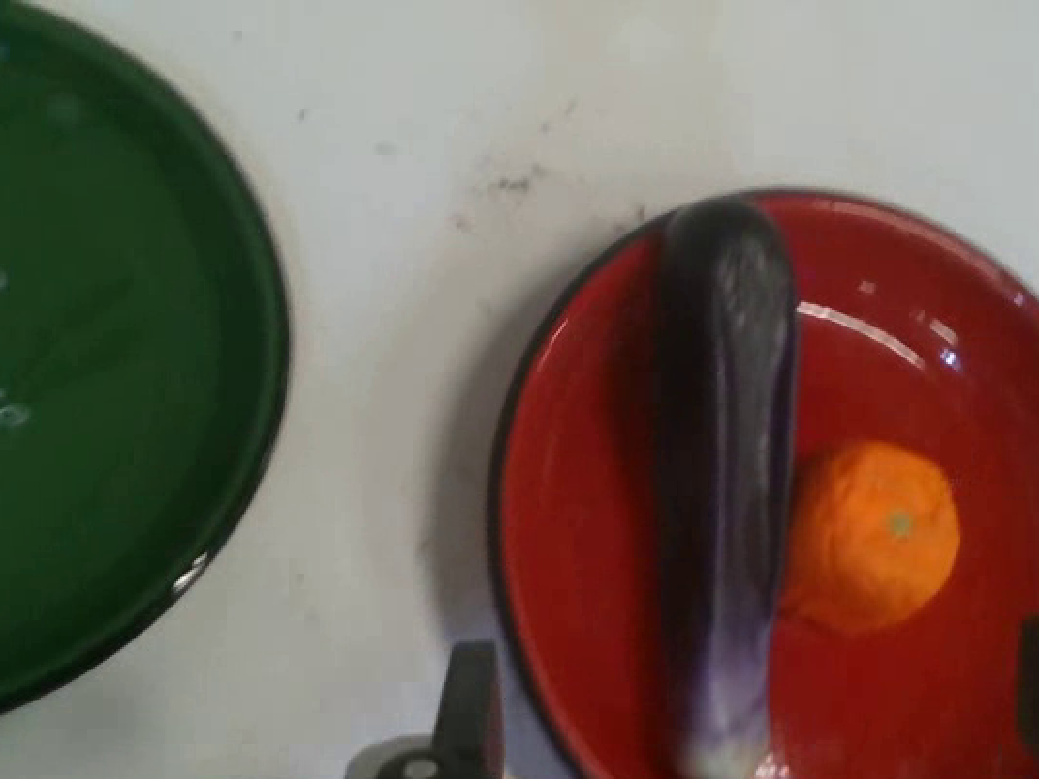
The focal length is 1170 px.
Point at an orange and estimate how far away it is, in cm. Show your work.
Position in the image: (869, 533)
Edge pixels: (861, 635), (889, 443)
Span in pixels = sqrt((889 - 861)^2 + (635 - 443)^2) = 194 px
Physical span: about 6.6 cm
Distance from the camera = focal length * physical span / span in pixels = 1170 * 6.6 / 194 = 39.8 cm
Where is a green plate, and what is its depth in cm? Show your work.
Position in the image: (74, 386)
Edge pixels: (102, 41), (102, 659)
Span in pixels = 659 - 41 = 618 px
Physical span: about 19.2 cm
Distance from the camera = focal length * physical span / span in pixels = 1170 * 19.2 / 618 = 36.3 cm
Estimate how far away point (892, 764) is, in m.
0.40
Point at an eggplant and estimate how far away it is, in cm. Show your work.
Position in the image: (729, 487)
Edge pixels: (658, 525), (787, 525)
Span in pixels = 787 - 658 = 129 px
Physical span: about 4.1 cm
Distance from the camera = focal length * physical span / span in pixels = 1170 * 4.1 / 129 = 37.2 cm
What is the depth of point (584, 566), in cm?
38.8
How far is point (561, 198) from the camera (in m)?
0.43
